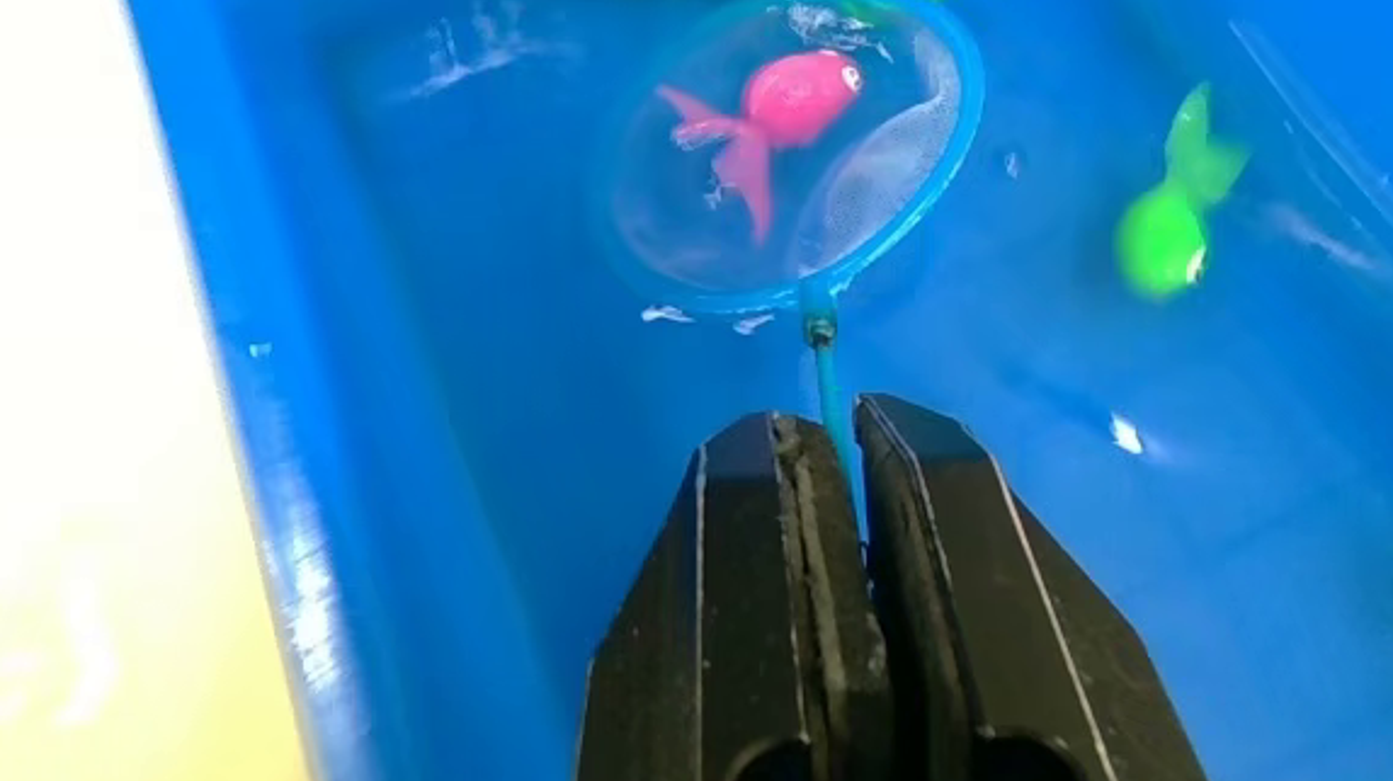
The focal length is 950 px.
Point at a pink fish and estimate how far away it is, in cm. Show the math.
Pixel: (775, 112)
Edges: (713, 162), (844, 59)
Size in the image = √((844 − 713)² + (162 − 59)²) = 167 px
Real size ≈ 3.0 cm
Distance = focal length × real size ÷ size in the image = 950 × 3.0 ÷ 167 = 17.1 cm
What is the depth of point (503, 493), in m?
0.151
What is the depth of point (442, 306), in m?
0.171
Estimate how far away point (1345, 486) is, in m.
0.156
